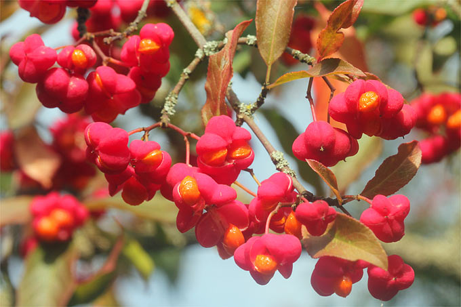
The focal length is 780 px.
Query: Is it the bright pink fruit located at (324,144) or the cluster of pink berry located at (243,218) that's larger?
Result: the cluster of pink berry
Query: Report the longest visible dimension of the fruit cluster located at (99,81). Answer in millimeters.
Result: 35mm
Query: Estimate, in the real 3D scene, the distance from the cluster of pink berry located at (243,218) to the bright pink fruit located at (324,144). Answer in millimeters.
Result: 23mm
